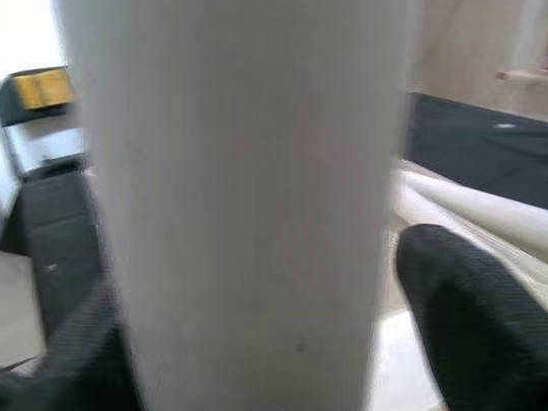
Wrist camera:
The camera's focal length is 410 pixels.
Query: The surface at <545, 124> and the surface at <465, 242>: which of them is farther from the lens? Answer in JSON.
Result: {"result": "surface at <545, 124>"}
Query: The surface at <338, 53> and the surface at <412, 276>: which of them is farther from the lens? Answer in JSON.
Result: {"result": "surface at <412, 276>"}
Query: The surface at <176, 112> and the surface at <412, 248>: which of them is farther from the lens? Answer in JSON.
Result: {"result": "surface at <412, 248>"}
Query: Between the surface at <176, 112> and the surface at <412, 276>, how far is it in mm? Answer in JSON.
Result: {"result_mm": 61}
